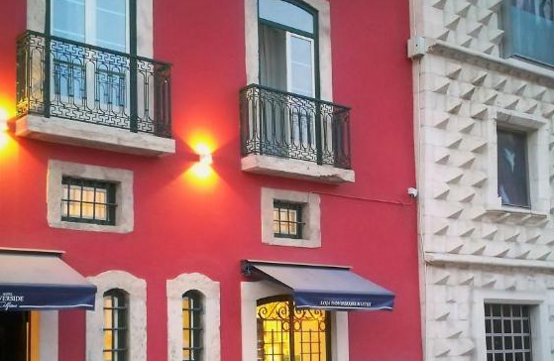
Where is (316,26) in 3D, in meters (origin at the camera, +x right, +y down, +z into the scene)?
(0.61, -2.35, 14.80)

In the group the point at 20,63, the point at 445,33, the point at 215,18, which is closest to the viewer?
the point at 20,63

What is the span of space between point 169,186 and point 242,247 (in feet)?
4.70

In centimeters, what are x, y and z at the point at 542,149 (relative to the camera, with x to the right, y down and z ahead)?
(489, -57, 1775)

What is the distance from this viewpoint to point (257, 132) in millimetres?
13433

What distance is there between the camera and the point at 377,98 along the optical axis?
15388mm

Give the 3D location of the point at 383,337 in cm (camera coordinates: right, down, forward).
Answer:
(163, 242, 1479)

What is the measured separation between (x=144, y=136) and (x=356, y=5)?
5.01 m

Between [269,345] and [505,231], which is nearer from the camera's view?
[269,345]

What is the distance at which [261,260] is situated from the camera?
13.5 metres

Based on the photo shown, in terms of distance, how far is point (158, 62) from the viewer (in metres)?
12.4

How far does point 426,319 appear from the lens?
1533 centimetres

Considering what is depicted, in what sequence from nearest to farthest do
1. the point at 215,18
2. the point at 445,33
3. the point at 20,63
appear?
the point at 20,63
the point at 215,18
the point at 445,33

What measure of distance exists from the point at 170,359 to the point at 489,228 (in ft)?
22.2

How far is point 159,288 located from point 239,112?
2.82 m

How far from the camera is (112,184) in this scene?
12141 mm

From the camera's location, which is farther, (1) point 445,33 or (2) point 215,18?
(1) point 445,33

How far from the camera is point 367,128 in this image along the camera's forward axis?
15160 mm

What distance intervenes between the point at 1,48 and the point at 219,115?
323 cm

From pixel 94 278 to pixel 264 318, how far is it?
2.95 meters

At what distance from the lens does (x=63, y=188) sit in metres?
11.7

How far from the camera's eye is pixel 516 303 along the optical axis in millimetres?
16992

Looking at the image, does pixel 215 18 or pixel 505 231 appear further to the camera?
pixel 505 231
